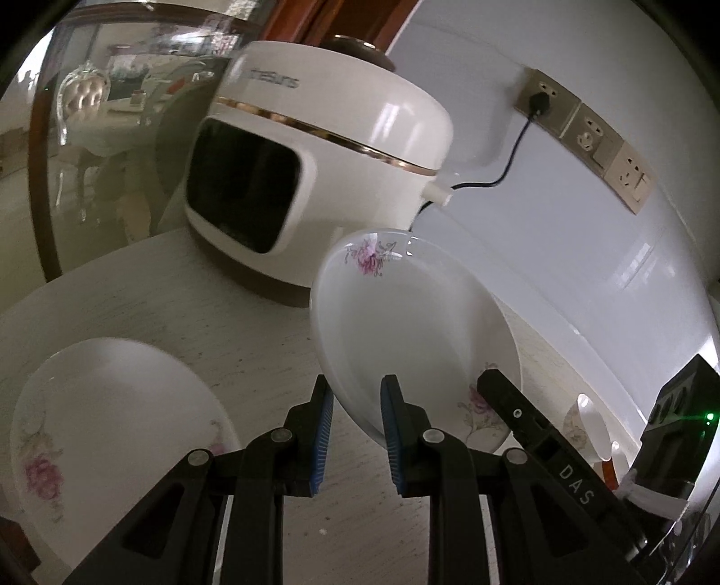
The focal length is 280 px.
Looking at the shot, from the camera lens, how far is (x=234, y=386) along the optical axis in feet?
0.53

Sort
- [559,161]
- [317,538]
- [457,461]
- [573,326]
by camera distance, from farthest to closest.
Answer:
1. [573,326]
2. [559,161]
3. [317,538]
4. [457,461]

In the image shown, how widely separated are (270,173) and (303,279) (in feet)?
0.26

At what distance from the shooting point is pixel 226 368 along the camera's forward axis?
6.56 inches

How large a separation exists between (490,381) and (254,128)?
0.722 feet

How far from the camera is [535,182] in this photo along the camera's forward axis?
0.29 m

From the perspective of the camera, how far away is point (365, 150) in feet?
0.49

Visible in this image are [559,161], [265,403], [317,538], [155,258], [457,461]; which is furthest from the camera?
[559,161]

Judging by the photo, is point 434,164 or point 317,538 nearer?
point 317,538

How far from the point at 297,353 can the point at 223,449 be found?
0.10 m

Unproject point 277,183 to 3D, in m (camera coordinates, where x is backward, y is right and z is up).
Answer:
(-0.155, -0.047, 0.073)

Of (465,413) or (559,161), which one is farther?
(559,161)

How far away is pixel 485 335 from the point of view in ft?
0.59

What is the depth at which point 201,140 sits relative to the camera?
0.15 meters

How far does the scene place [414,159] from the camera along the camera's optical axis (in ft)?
0.55

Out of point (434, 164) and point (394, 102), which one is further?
point (434, 164)

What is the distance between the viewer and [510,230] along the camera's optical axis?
0.34 m

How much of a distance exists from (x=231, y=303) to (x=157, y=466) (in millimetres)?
139

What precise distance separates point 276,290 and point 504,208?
1.044ft

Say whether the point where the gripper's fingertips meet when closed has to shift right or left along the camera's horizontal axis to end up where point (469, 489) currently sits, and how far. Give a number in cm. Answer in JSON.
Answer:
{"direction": "right", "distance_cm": 2.8}

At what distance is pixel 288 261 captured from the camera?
186 mm

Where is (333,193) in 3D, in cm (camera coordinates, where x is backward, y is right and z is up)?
(-16.2, -1.3, 6.7)

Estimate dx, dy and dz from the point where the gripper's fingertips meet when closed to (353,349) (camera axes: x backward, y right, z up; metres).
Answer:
(-0.007, 0.000, 0.011)

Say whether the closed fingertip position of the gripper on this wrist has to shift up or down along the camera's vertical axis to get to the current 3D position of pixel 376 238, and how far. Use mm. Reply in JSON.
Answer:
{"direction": "up", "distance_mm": 75}

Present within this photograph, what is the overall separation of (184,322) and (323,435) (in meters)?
0.14

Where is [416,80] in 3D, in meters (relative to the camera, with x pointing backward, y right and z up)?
(-0.298, 0.091, 0.323)

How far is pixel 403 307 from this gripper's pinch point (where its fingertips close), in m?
0.06
